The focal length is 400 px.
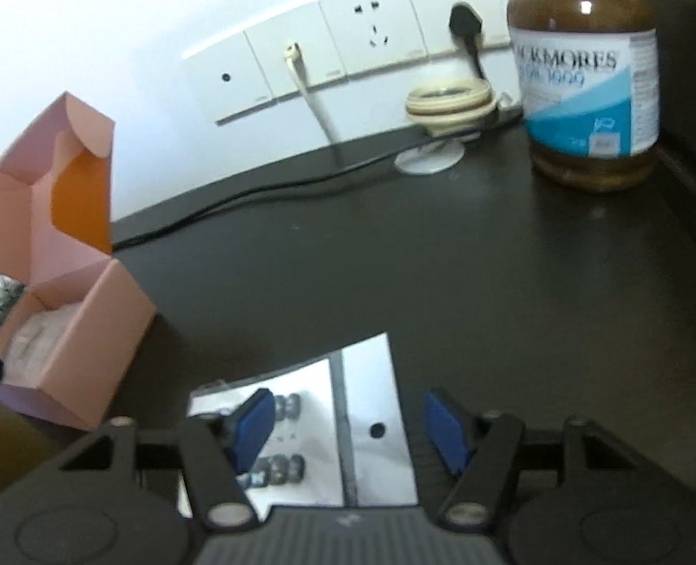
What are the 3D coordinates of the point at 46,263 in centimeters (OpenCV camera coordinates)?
(-28.5, -2.2, 30.1)

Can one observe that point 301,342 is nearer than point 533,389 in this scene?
No

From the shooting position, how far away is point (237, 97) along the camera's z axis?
405 mm

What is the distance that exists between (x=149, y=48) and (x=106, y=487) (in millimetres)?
486

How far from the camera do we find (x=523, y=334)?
0.552 ft

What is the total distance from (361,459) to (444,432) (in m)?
0.060

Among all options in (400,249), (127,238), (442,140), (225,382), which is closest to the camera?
(225,382)

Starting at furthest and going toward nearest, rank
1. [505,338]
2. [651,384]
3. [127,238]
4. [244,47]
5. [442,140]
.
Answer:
[127,238] → [244,47] → [442,140] → [505,338] → [651,384]

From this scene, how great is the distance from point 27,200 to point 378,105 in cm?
38.7

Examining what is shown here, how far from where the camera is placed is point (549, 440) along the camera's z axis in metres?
0.081

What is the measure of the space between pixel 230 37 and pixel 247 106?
0.085 metres

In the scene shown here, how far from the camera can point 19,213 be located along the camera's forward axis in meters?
0.307

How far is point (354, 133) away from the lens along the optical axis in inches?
16.30

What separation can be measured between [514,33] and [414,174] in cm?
13.9

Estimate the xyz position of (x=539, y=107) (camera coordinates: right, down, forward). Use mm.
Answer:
(119, -110, 213)

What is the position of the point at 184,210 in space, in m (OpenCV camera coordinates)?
(-0.189, -0.085, 0.434)

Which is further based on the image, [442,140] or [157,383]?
[442,140]

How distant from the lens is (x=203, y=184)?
493mm

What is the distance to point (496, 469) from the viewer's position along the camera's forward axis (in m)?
0.066

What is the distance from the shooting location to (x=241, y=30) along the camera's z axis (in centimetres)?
35.0

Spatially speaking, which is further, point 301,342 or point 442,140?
point 442,140

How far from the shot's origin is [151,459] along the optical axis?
0.262 ft

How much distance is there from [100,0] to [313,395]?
0.509 m
